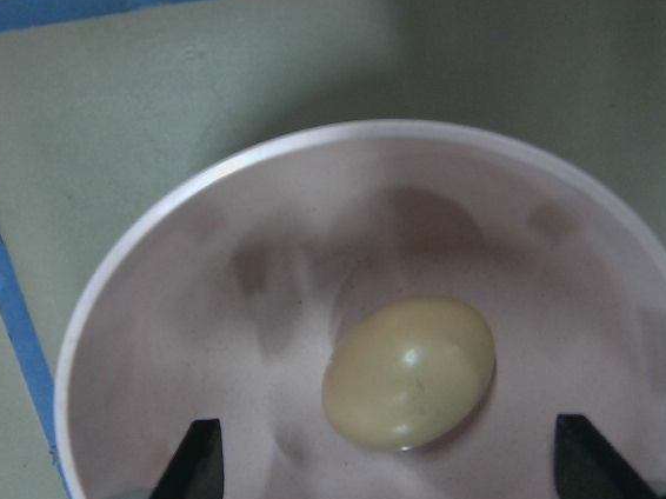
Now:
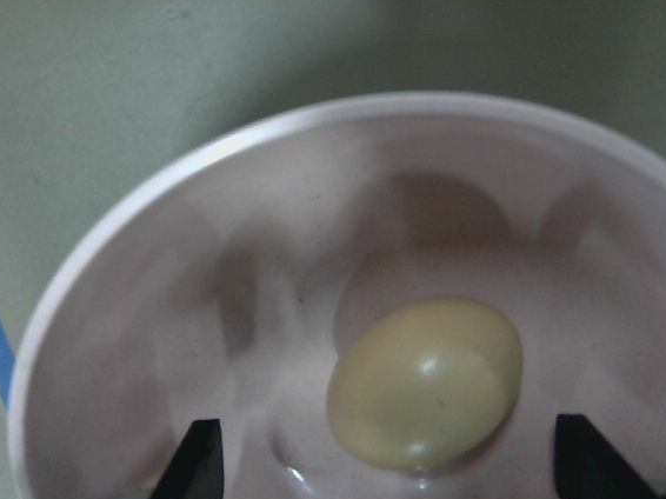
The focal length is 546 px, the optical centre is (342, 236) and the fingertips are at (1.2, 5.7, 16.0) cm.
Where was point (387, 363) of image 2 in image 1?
[375, 354]
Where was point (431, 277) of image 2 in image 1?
[415, 280]
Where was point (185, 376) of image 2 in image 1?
[198, 369]
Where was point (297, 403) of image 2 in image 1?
[296, 395]
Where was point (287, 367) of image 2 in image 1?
[288, 363]
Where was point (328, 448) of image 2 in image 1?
[325, 438]
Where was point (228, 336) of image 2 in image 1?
[236, 333]
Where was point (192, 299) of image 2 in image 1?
[206, 297]
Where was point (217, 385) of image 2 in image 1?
[225, 378]
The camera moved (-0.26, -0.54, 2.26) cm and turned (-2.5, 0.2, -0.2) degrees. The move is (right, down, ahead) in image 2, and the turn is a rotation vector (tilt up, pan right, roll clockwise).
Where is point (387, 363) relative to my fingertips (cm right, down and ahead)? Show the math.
In image 1: (375, 354)
Lens distortion: small
Corrected for the turn = (375, 354) rotated by (2.5, -0.2, 0.2) degrees = (372, 329)
Shift in y = 329 − 363 = -34 px
Pixels from centre = 329 − 236 = 93 px
Depth = (focal length × move down − pixels from centre × move ahead) ÷ shift = (546 × (-0.54) − 93 × 2.26) ÷ (-34) = (-294.84 − 210.18) ÷ (-34) = -505.02 ÷ (-34) = 14.9 cm
Right of the camera = (x − centre x) × depth ÷ focal length = (387 − 342) × 14.9 ÷ 546 = 1.2 cm
Down from the camera = (y − centre y) × depth ÷ focal length = (363 − 236) × 14.9 ÷ 546 = 3.5 cm
Offset = (right, down, depth) − fingertips = (1.2, 3.5, 14.9) − (1.2, 5.7, 16.0) = (0.0, -2.2, -1.1) cm
Between the fingers? no
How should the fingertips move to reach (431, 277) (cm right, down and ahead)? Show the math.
In image 1: (415, 280)
Lens distortion: small
Corrected for the turn = (415, 280) rotated by (2.5, -0.2, 0.2) degrees = (413, 256)
Shift in y = 256 − 277 = -21 px
Pixels from centre = 256 − 236 = 20 px
Depth = (focal length × move down − pixels from centre × move ahead) ÷ shift = (546 × (-0.54) − 20 × 2.26) ÷ (-21) = (-294.84 − 45.2) ÷ (-21) = -340.04 ÷ (-21) = 16.2 cm
Right of the camera = (x − centre x) × depth ÷ focal length = (431 − 342) × 16.2 ÷ 546 = 2.6 cm
Down from the camera = (y − centre y) × depth ÷ focal length = (277 − 236) × 16.2 ÷ 546 = 1.2 cm
Offset = (right, down, depth) − fingertips = (2.6, 1.2, 16.2) − (1.2, 5.7, 16.0) = (1.4, -4.5, 0.2) cm
Between the fingers? no
